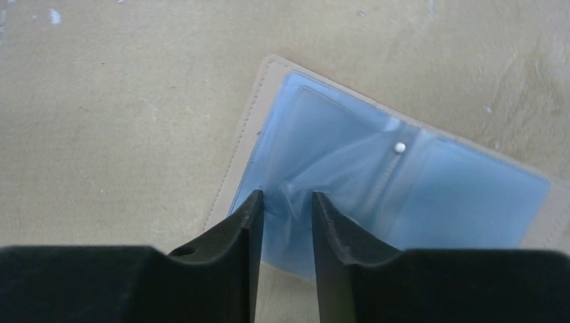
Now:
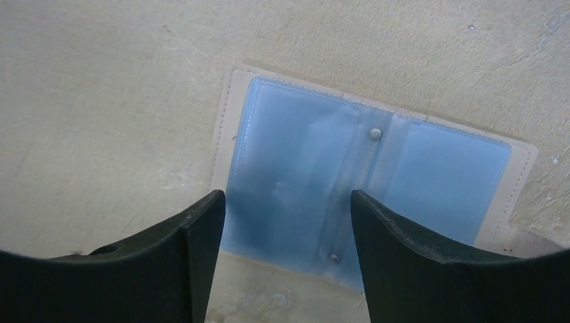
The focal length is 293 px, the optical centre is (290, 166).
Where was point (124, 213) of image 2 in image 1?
hidden
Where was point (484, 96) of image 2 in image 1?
[398, 72]
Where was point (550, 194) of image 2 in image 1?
[497, 142]
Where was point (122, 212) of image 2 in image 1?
hidden
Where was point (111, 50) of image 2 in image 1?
[41, 145]
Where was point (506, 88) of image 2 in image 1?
[415, 58]
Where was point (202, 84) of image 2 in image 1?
[133, 149]
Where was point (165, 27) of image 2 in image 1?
[81, 108]
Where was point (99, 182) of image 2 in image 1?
hidden
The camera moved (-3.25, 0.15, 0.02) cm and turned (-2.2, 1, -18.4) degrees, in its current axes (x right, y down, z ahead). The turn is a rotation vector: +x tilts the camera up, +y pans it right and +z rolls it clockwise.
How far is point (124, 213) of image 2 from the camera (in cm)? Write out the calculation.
Match in image 1: hidden, so can't triangulate
Depth by eye ≈ 17.3 cm
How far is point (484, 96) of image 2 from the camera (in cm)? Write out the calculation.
Match in image 1: (398, 72)
Lens distortion: small
With the camera's turn undone = (398, 72) rotated by (2.2, -1, 18.4) degrees = (419, 99)
Shift in x = 419 - 484 = -65 px
Pixels from centre = 419 - 290 = 129 px
Depth = (focal length · move right - pixels from centre · move ahead) / shift = (293 · (-3.25) - 129 · 0.02) / (-65) = (-952.25 - 2.58) / (-65) = -954.83 / (-65) = 14.7 cm
